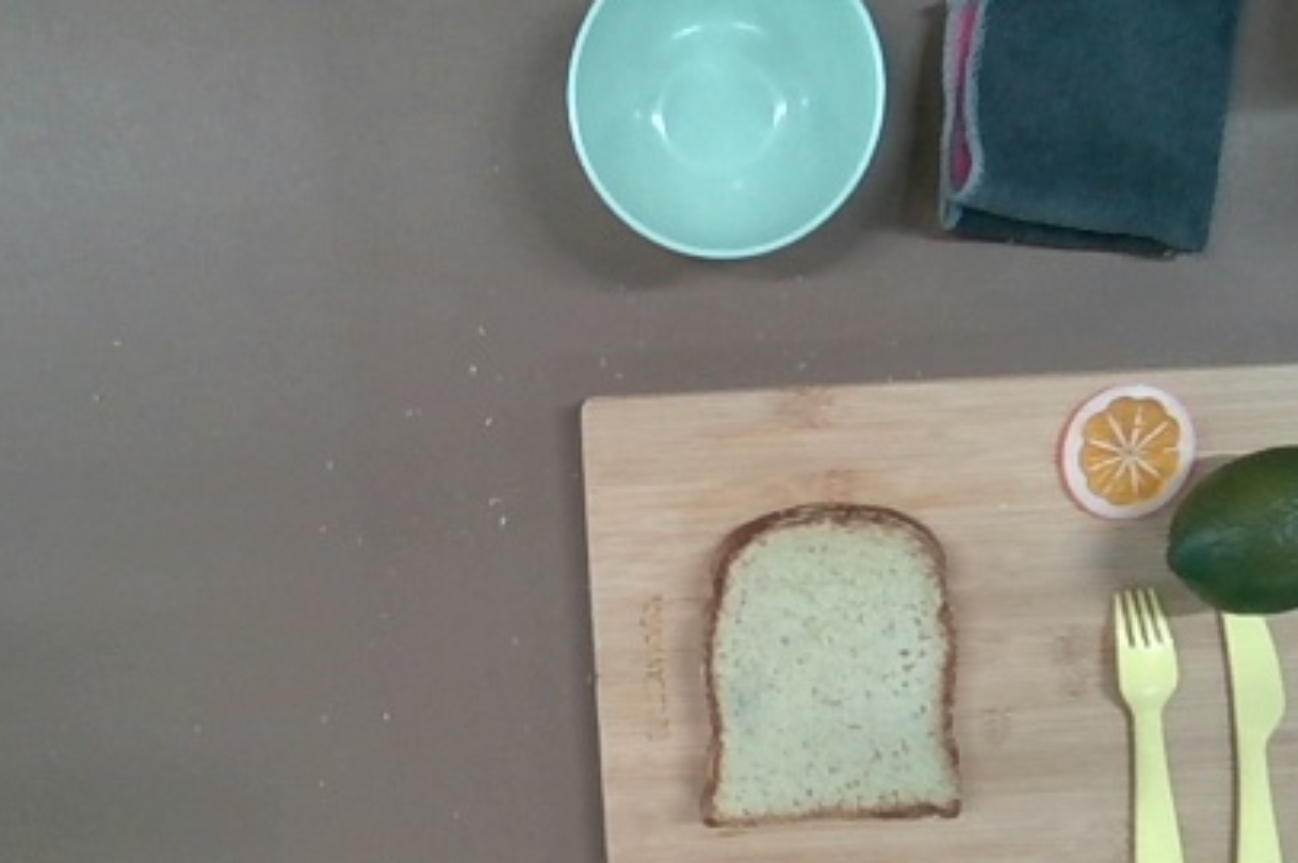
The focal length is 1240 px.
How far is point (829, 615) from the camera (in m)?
0.547
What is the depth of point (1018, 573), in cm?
54.3
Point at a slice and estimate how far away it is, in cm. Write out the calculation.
Pixel: (829, 663)
Endpoints: (824, 506), (831, 819)
Span in pixels = sqrt((831 - 824)**2 + (819 - 506)**2) = 313 px
Real span ~ 14.6 cm
Depth = focal length * real span / span in pixels = 1240 * 14.6 / 313 = 57.8 cm
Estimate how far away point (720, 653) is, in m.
0.553
